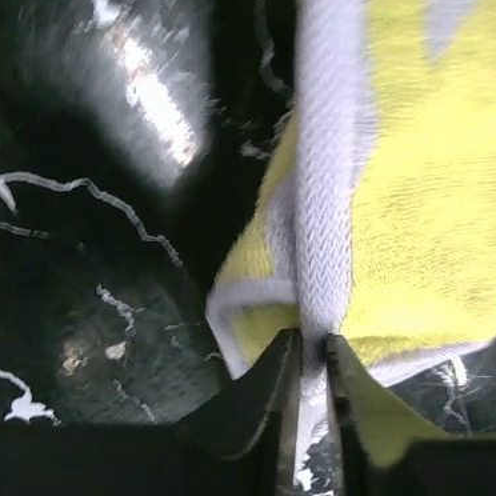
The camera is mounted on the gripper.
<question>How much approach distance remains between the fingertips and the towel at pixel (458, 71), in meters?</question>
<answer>0.055 m</answer>
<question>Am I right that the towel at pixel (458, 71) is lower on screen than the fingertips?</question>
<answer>no</answer>
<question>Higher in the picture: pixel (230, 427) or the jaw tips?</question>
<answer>the jaw tips</answer>
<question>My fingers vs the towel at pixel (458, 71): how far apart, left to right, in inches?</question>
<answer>right 1.6 in</answer>
